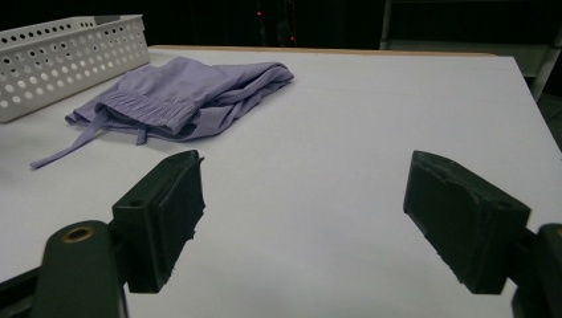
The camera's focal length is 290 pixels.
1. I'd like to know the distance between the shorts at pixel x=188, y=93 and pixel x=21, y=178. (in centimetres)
17.2 cm
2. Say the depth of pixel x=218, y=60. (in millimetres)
Roughly 524 mm.
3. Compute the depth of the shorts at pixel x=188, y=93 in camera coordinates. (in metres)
The camera is 0.312 m from the shorts at pixel x=188, y=93.
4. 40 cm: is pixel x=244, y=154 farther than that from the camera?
No.
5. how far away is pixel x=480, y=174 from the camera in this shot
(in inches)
Its depth is about 8.3 in.
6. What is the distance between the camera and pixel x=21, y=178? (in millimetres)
263 mm or so.
